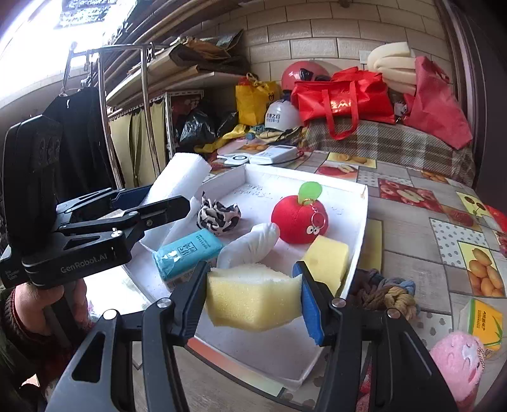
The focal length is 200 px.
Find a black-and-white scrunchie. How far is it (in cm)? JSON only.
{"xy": [217, 215], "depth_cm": 24.8}
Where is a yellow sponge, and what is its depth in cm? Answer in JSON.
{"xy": [326, 257], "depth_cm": 17.1}
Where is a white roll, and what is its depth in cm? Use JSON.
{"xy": [250, 246], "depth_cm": 18.3}
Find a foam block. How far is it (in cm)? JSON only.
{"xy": [254, 298], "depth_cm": 8.5}
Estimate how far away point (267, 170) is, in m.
0.38
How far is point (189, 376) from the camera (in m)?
0.11
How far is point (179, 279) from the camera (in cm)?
17.4
